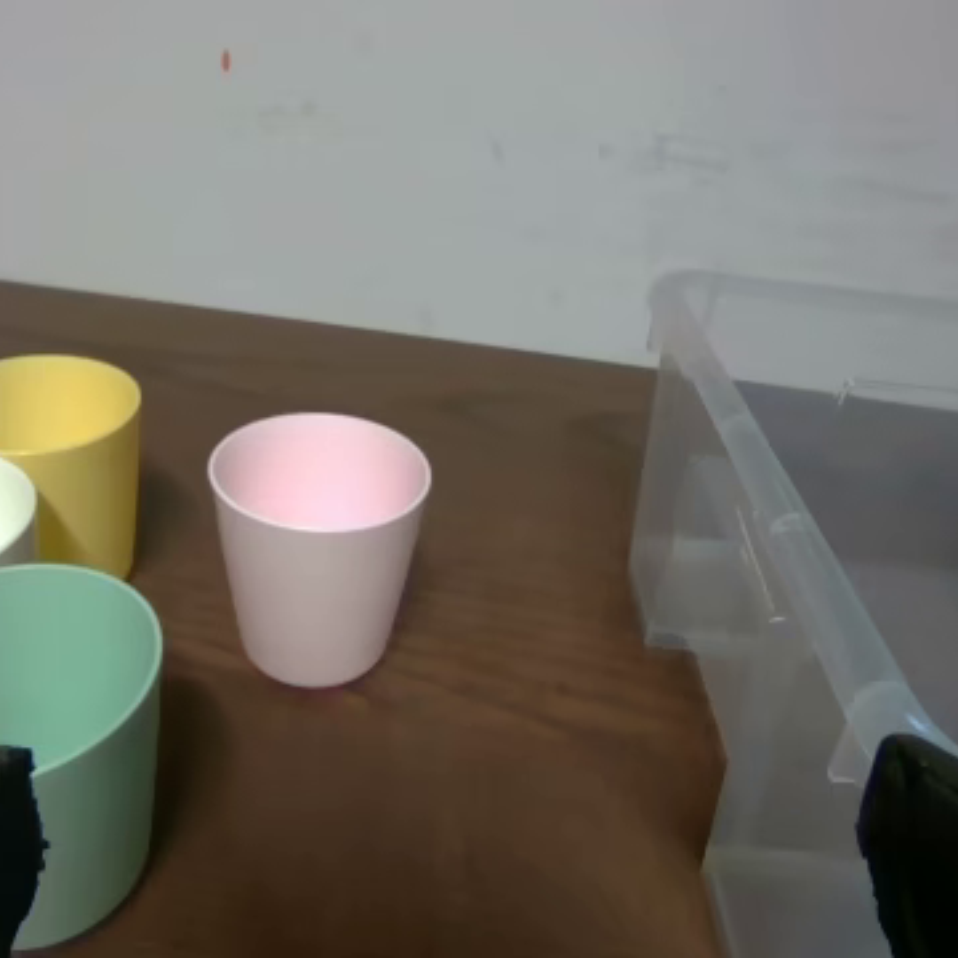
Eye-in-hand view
To tow the container seen at <892, 440> toward the nearer side edge of the picture, do you pull it left?
A) yes
B) no
Answer:
B) no
If a tracker's offset is estimated x minus true x (rightward positive), and it put the estimate on the pink cup seen at <318, 477> when the truth was the green cup seen at <11, 661>, is the offset negative or positive?
A) positive
B) negative
Answer:
A) positive
If the pink cup seen at <318, 477> slid steadily leftward across the picture while the green cup seen at <11, 661> stayed put, would their side-to-side gap shrink at first?
A) no
B) yes
Answer:
B) yes
Sorting the green cup seen at <11, 661> and the pink cup seen at <318, 477> by pixel row counted from the top, largest first, which ends up first in the list: the pink cup seen at <318, 477> or the green cup seen at <11, 661>?
A) the green cup
B) the pink cup
Answer:
A) the green cup
